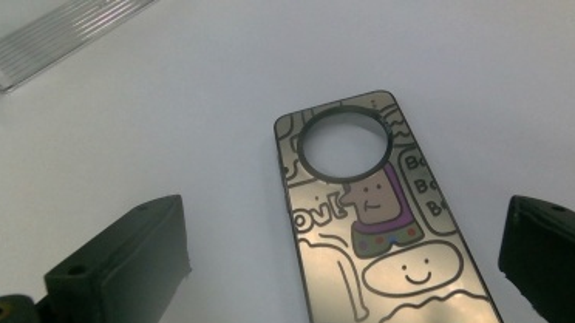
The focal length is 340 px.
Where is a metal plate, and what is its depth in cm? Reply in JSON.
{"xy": [404, 316], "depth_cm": 14.4}
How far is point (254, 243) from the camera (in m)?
0.183
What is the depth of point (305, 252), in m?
0.165
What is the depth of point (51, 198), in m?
0.223
